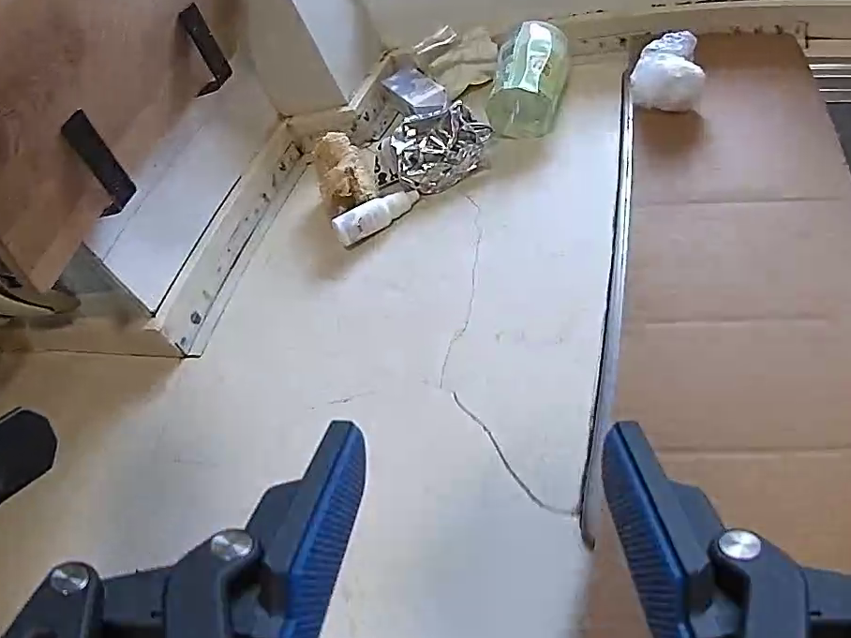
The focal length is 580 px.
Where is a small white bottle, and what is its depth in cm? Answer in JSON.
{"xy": [374, 216], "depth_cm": 44.2}
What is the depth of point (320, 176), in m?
0.47
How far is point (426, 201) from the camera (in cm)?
46.5
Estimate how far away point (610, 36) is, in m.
0.52
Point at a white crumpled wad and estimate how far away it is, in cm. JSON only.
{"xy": [664, 76], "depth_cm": 39.2}
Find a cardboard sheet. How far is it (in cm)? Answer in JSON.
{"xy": [744, 296], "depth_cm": 30.6}
